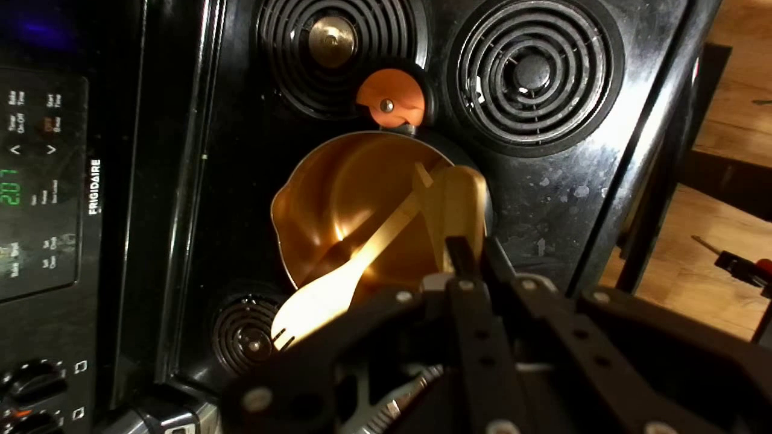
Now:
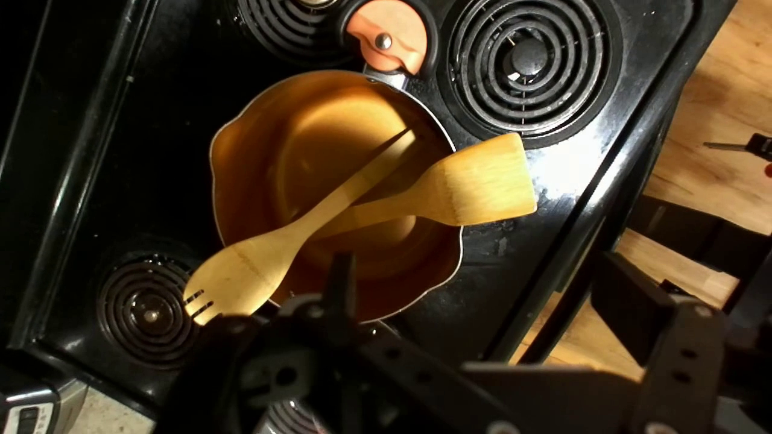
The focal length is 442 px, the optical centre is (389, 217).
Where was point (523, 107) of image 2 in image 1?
[536, 118]
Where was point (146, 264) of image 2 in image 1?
[244, 303]
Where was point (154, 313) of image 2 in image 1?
[256, 344]
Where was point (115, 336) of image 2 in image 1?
[230, 365]
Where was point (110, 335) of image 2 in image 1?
[226, 365]
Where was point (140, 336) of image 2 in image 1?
[249, 363]
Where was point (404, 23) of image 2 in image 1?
[402, 86]
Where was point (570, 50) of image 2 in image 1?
[570, 58]
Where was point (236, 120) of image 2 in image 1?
[286, 187]
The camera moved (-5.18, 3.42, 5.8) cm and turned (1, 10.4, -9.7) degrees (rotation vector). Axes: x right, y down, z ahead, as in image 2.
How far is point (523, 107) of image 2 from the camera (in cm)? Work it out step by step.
Same point in image 1: (536, 118)
Lens distortion: small
Corrected for the turn = (536, 118) rotated by (-1, -10.4, 9.7) degrees = (464, 149)
Shift in x = 464 − 523 = -59 px
Pixels from centre = 464 − 389 = 75 px
Depth = (focal length × move right − pixels from centre × move ahead) ÷ shift = (442 × (-5.18) − 75 × 5.8) ÷ (-59) = (-2289.56 − 435) ÷ (-59) = -2724.56 ÷ (-59) = 46.2 cm
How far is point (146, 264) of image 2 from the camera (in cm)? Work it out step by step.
Same point in image 1: (244, 303)
Lens distortion: small
Corrected for the turn = (244, 303) rotated by (-1, -10.4, 9.7) degrees = (133, 284)
Shift in y = 284 − 264 = 20 px
Pixels from centre = 284 − 217 = 67 px
Depth = (focal length × move down − pixels from centre × move ahead) ÷ shift = (442 × 3.42 − 67 × 5.8) ÷ 20 = (1511.64 − 388.6) ÷ 20 = 1123.04 ÷ 20 = 56.2 cm
